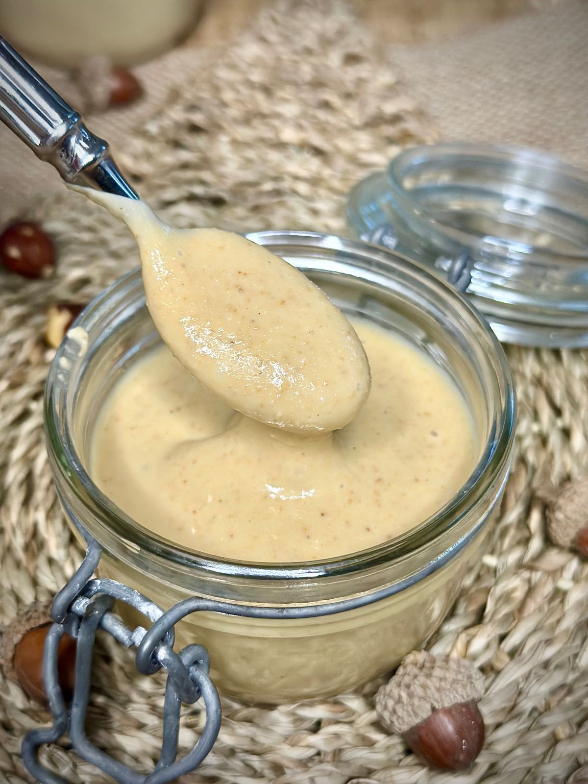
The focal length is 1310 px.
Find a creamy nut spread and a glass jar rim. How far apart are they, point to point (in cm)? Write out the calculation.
Creamy nut spread: at (278, 468), depth ≈ 27.0 cm
Glass jar rim: at (315, 568), depth ≈ 23.6 cm
Offset in the image plane ≈ 1.8 cm
Depth offset = 27.0 − 23.6 = 3.4 cm
Total distance = √(offset in the image plane² + depth offset²) = √(1.8² + 3.4²) = 3.8 cm
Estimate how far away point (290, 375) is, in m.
0.26
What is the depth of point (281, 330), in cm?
26.3
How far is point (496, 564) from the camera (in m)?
0.30
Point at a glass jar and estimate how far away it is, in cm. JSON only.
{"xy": [347, 584], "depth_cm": 24.0}
